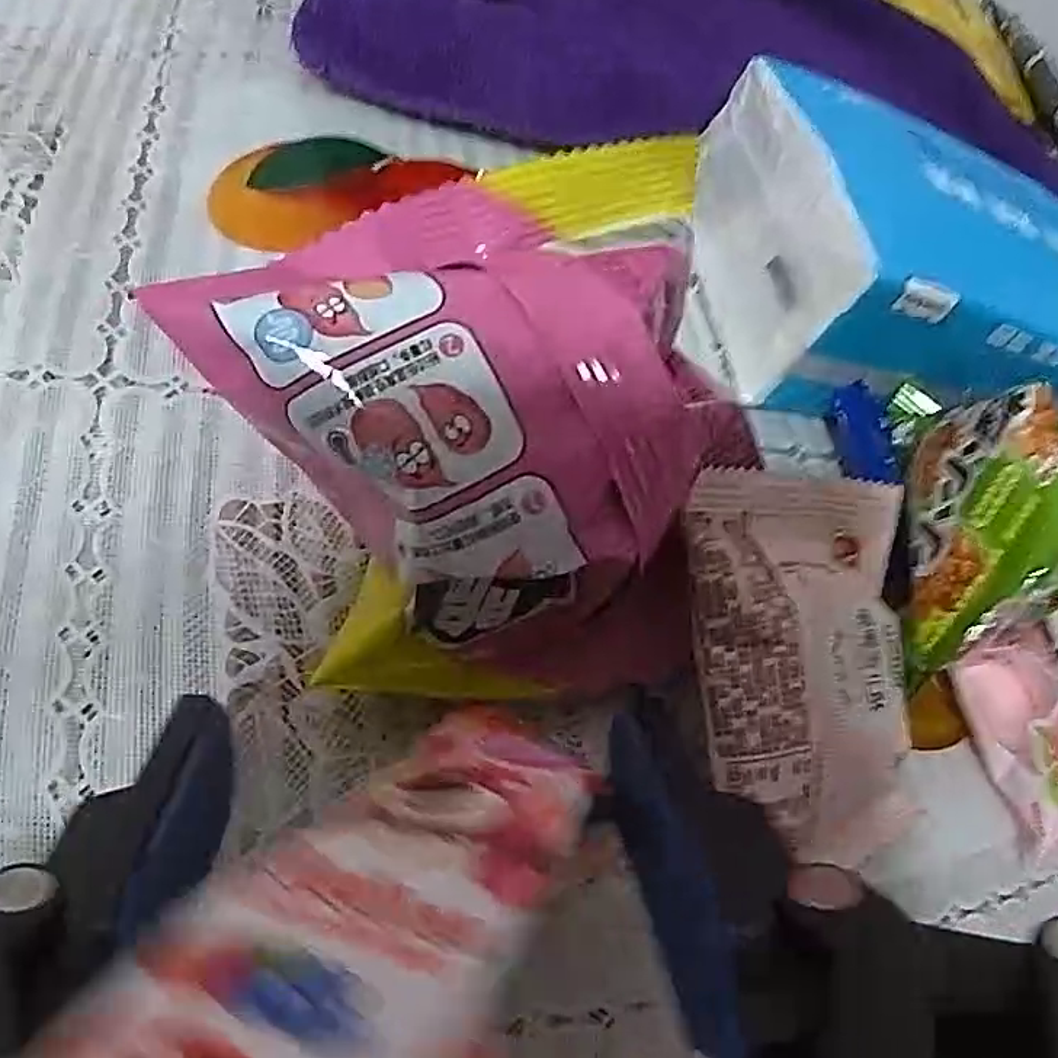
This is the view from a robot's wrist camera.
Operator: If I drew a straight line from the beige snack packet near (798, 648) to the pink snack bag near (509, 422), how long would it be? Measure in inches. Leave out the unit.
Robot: 2.7
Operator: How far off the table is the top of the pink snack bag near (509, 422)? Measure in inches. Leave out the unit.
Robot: 2.4
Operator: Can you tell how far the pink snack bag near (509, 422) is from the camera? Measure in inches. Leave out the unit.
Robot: 4.5
